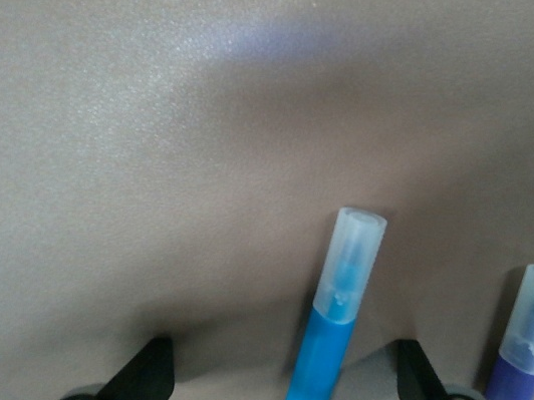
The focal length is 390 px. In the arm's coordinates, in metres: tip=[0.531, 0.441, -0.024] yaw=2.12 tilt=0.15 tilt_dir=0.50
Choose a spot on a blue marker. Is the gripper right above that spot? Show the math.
Blue marker: at (328, 357)
Where the gripper would land: (290, 349)
Error right in the image ≈ 0.016 m
Error up in the image ≈ 0.017 m (measured in the arm's xy plane; from this camera angle, the point appears below the landing spot)
Image right, in the arm's axes = (cos(yaw), sin(yaw)) = (cos(2.12), sin(2.12)) = (-0.522, 0.853)
Image up, in the arm's axes = (-sin(yaw), cos(yaw)) = (-0.853, -0.522)
Move = error right · image right + error up · image up = 0.016 · (-0.522, 0.853) + 0.017 · (-0.853, -0.522) = (-0.023, 0.005) m
Target = tip + move = (0.531, 0.441) + (-0.023, 0.005) = (0.508, 0.446) m
Distance to move = √((-0.023)² + 0.005²) = 0.024 m
Lined up (within 0.02 m)? 0.024 ≥ 0.02, so no
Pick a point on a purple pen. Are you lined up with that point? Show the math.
Purple pen: at (529, 352)
Where the gripper would land: (290, 349)
Error right in the image ≈ 0.085 m
Error up in the image ≈ 0.017 m
Image right, in the arm's axes = (cos(yaw), sin(yaw)) = (cos(2.12), sin(2.12)) = (-0.522, 0.853)
Image up, in the arm's axes = (-sin(yaw), cos(yaw)) = (-0.853, -0.522)
Move = error right · image right + error up · image up = 0.085 · (-0.522, 0.853) + 0.017 · (-0.853, -0.522) = (-0.059, 0.064) m
Target = tip + move = (0.531, 0.441) + (-0.059, 0.064) = (0.472, 0.505) m
Distance to move = √((-0.059)² + 0.064²) = 0.087 m
Lined up (within 0.02 m)? 0.087 ≥ 0.02, so no
